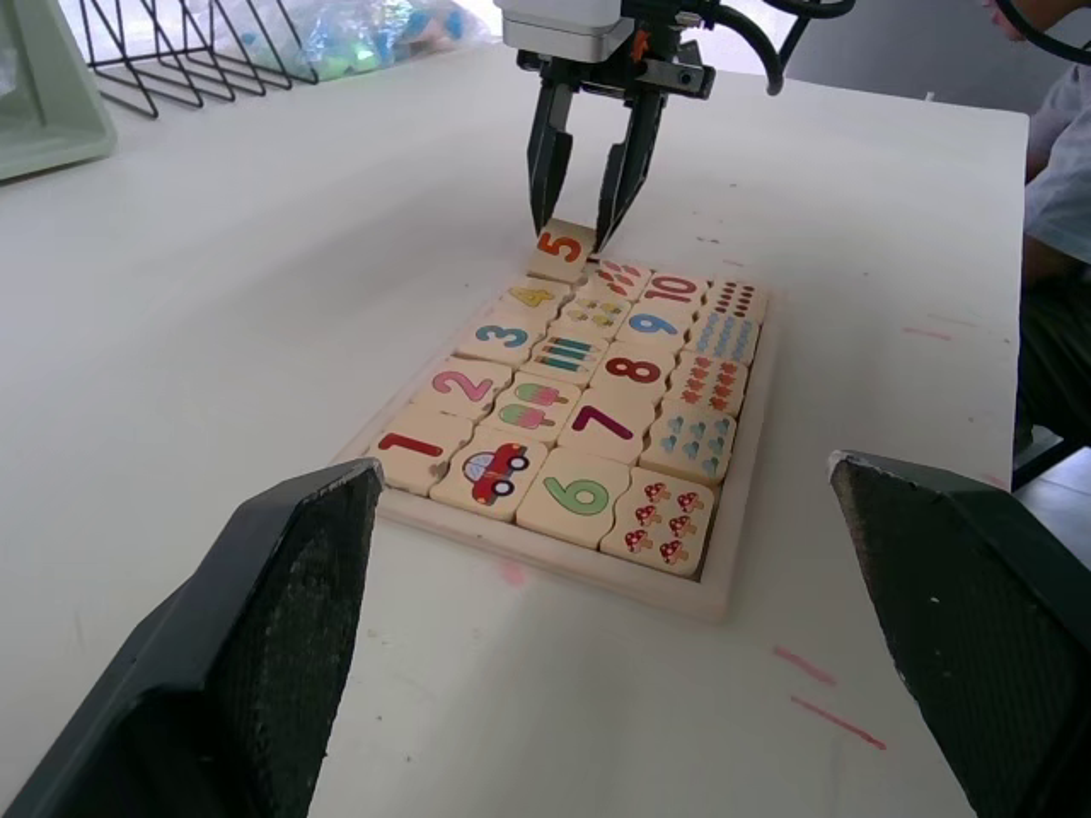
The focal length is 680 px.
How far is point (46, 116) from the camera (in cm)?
44.8
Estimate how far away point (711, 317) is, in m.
0.30
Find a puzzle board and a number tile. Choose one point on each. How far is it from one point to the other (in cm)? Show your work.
Puzzle board: pixel (577, 435), depth ≈ 22.9 cm
Number tile: pixel (577, 486), depth ≈ 20.9 cm
Difference across the image ≈ 1.5 cm
Depth difference = 22.9 - 20.9 = 2.0 cm
Distance = √(difference across the image² + depth difference²) = √(1.5² + 2.0²) = 2.5 cm
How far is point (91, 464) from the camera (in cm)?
21.1
